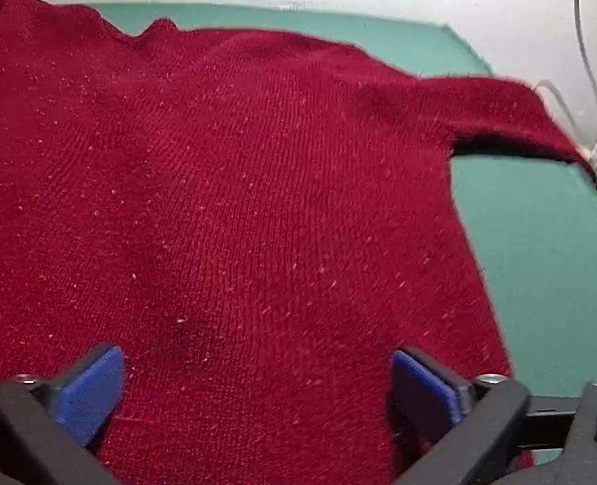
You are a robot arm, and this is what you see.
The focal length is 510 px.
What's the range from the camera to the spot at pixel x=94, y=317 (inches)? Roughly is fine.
About 7 inches.
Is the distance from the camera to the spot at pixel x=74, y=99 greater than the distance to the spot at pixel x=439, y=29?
no
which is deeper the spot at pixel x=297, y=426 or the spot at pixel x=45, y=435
That's the spot at pixel x=297, y=426.
